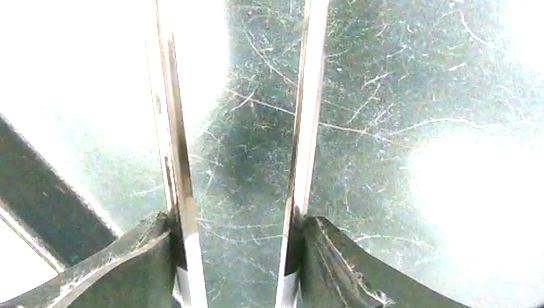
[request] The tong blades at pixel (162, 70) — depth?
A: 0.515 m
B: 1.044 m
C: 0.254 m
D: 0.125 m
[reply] D
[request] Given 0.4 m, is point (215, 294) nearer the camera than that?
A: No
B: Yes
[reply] B
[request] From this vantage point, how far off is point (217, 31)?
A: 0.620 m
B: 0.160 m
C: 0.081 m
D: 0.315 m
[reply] B
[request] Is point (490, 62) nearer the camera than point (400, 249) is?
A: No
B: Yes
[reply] B
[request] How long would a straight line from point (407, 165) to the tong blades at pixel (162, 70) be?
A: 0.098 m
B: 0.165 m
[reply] A
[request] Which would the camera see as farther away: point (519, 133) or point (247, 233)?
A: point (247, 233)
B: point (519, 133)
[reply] A
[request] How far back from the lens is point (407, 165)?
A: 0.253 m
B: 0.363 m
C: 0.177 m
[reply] C
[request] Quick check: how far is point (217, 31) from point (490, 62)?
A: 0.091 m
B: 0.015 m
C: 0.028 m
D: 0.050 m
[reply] A
